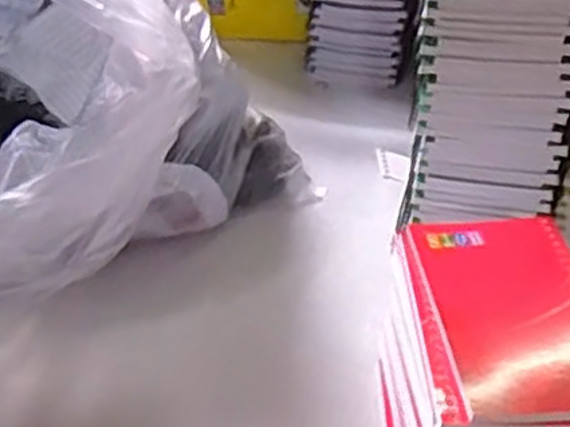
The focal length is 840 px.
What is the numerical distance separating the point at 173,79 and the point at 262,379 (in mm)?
203

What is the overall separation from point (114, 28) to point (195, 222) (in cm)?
17.5

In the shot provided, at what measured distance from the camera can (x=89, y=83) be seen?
2.043 feet

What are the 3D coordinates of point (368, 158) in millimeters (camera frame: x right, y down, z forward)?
(72, -48, 733)

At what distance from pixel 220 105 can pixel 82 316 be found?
0.20 metres

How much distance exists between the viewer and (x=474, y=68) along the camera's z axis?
19.93 inches

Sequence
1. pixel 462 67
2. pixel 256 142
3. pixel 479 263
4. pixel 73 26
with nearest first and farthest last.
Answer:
pixel 479 263
pixel 462 67
pixel 73 26
pixel 256 142

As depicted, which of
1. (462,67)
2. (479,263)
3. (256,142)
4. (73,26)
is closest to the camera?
(479,263)

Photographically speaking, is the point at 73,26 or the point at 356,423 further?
the point at 73,26

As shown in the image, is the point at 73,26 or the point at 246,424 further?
the point at 73,26

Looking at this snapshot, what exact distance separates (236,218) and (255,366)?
0.14m

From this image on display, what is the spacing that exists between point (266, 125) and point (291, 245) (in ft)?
0.42

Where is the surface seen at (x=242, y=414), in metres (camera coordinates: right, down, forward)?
(-0.027, 0.126, 0.530)

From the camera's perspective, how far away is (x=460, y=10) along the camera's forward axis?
489 mm

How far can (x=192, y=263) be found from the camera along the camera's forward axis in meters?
0.64

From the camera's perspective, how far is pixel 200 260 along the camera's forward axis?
0.64 m

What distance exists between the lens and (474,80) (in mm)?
511

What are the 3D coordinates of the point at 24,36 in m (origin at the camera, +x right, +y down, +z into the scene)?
(-0.192, -0.131, 0.607)

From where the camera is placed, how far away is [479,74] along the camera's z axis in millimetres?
507

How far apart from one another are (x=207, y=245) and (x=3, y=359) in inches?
6.98

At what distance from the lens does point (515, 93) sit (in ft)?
1.67

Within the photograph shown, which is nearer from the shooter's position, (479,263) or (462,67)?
(479,263)

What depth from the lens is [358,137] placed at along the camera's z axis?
752 millimetres
